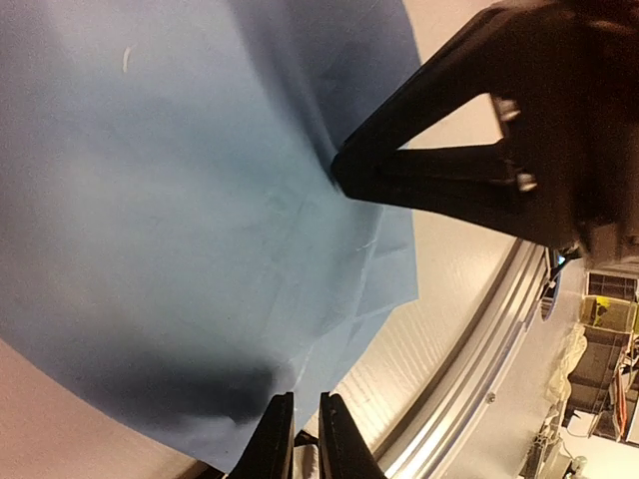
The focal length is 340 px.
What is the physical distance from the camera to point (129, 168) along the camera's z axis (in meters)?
0.089

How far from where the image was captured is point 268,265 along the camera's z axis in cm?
12.2

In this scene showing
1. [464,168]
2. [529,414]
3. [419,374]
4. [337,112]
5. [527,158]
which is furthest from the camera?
[529,414]

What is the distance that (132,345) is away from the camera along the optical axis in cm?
9.6

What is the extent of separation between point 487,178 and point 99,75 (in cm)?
12.3

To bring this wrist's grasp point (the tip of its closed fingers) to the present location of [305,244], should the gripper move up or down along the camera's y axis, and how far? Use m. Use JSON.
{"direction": "up", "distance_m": 0.047}

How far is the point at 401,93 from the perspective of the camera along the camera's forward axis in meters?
0.090

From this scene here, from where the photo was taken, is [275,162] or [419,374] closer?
[275,162]

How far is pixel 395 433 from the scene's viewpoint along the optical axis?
19.5 centimetres

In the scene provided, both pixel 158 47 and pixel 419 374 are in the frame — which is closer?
pixel 158 47

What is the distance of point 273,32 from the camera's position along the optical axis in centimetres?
11.1

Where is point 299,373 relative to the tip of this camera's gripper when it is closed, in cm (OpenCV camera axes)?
(-0.5, 0.7, 4.1)

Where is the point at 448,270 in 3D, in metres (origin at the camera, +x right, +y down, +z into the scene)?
(0.091, 0.025, 0.211)

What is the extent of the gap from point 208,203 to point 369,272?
85 mm

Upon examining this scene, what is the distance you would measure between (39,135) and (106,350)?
6.8 centimetres

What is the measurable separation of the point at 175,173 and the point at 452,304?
197 millimetres

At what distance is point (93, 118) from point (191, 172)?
1.39 inches

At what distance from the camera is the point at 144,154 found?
0.299ft

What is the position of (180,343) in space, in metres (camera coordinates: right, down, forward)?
(-0.044, 0.037, 0.105)

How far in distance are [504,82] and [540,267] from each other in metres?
0.332

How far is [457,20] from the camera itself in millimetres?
206

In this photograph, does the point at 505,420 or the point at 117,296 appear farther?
the point at 505,420

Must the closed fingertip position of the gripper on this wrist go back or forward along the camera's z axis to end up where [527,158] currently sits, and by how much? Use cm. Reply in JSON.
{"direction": "back", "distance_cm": 2.2}

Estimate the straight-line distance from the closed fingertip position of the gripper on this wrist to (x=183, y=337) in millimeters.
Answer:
48

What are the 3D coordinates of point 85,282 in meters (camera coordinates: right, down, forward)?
(-0.067, 0.015, 0.085)

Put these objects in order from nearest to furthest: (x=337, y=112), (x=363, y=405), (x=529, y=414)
(x=337, y=112)
(x=363, y=405)
(x=529, y=414)

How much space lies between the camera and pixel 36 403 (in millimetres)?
79
